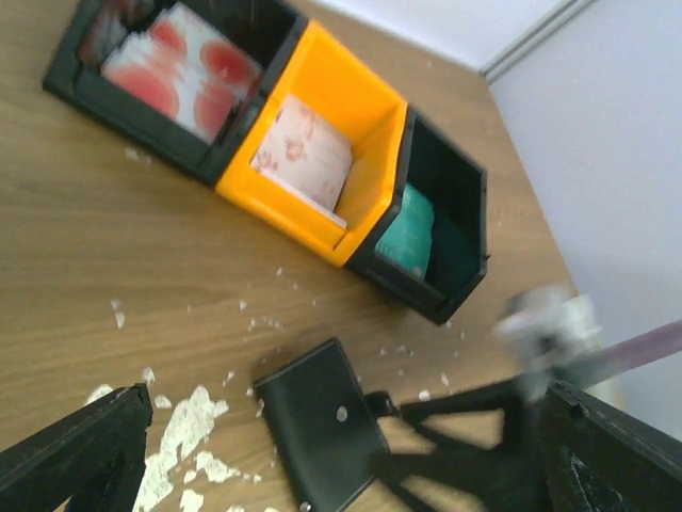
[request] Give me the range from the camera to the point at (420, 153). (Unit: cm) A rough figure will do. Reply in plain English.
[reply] The camera's distance to the point at (420, 153) comes out to 45cm.
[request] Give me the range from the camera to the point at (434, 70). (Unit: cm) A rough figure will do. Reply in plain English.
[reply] The camera's distance to the point at (434, 70) comes out to 66cm.
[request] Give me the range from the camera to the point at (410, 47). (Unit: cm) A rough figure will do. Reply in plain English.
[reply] The camera's distance to the point at (410, 47) comes out to 64cm.
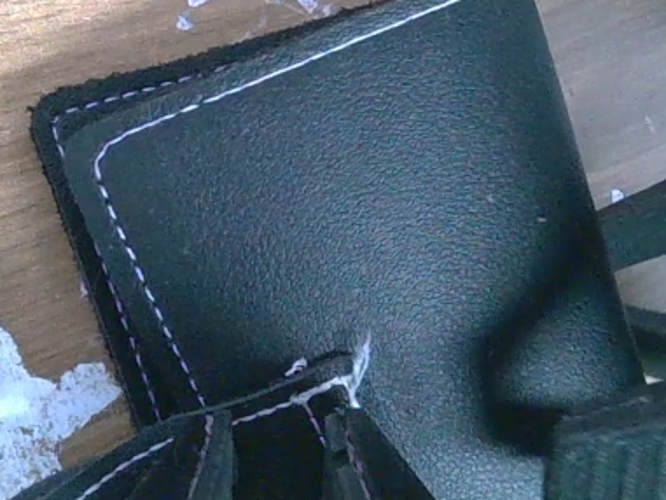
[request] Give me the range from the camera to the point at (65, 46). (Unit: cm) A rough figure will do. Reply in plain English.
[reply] The camera's distance to the point at (65, 46) comes out to 10cm.
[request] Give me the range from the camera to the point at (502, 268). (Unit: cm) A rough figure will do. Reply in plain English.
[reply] The camera's distance to the point at (502, 268) comes out to 11cm.
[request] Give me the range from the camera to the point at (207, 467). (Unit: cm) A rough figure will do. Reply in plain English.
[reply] The camera's distance to the point at (207, 467) comes out to 8cm.
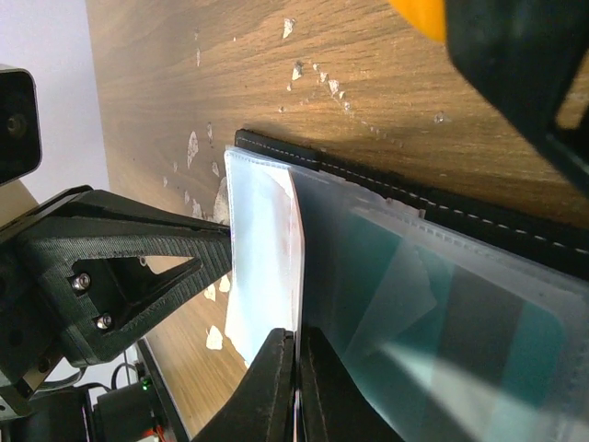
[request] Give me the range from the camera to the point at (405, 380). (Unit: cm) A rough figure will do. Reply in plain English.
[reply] The camera's distance to the point at (405, 380) comes out to 8cm.
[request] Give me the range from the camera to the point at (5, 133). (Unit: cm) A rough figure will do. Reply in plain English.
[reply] The camera's distance to the point at (5, 133) comes out to 14cm.
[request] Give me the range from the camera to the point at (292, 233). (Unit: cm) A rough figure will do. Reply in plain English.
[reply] The camera's distance to the point at (292, 233) comes out to 11cm.
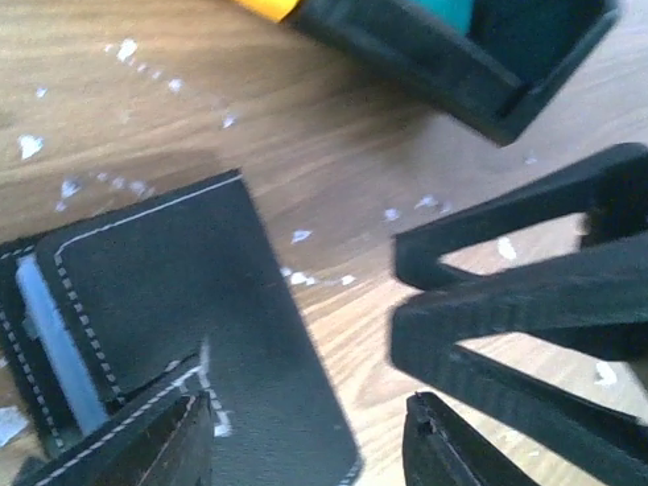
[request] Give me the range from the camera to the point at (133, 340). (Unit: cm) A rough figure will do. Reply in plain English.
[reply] The camera's distance to the point at (133, 340) comes out to 13cm.
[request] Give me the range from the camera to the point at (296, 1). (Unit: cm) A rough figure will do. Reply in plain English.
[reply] The camera's distance to the point at (296, 1) comes out to 16cm.
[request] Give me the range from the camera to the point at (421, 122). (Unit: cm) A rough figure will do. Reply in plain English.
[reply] The camera's distance to the point at (421, 122) comes out to 25cm.
